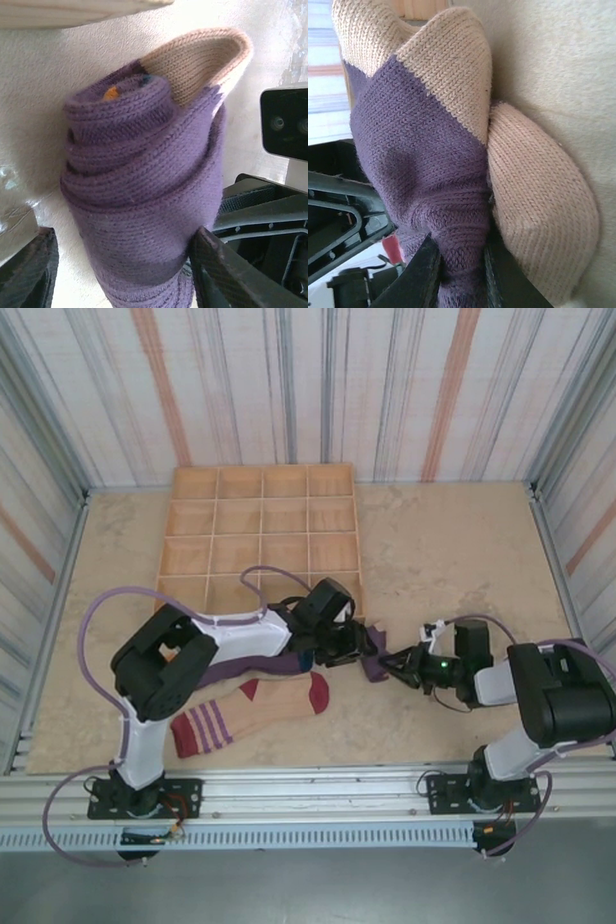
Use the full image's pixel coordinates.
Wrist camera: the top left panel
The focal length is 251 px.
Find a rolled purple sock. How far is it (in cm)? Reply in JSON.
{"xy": [140, 173], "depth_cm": 6.5}
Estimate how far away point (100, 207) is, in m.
0.072
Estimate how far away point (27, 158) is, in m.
0.090
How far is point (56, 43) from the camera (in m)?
0.087
